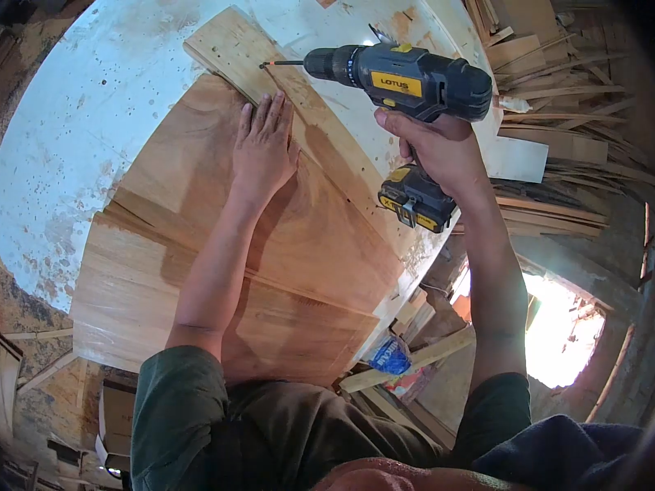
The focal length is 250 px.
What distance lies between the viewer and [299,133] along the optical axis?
0.41m

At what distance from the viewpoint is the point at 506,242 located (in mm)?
229

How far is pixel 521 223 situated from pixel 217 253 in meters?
2.35

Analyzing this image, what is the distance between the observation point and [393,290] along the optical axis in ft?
2.69

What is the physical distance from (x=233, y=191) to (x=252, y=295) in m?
0.20

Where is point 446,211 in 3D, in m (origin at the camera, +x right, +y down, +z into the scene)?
(0.142, -0.040, 0.275)

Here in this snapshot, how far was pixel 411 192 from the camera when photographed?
29.2 centimetres

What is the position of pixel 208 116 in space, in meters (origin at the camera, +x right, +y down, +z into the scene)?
(-0.173, -0.192, 0.307)

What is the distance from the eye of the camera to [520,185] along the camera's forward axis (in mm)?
1772

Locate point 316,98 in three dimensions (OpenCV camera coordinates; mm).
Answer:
(-16, -268, 404)

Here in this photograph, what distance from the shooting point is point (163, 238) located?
12.43 inches

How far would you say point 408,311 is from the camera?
191.1cm

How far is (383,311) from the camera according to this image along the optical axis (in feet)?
2.77

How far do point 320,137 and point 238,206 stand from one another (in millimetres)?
218

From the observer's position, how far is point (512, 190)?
1.73 m

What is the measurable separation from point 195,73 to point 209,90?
0.05 m
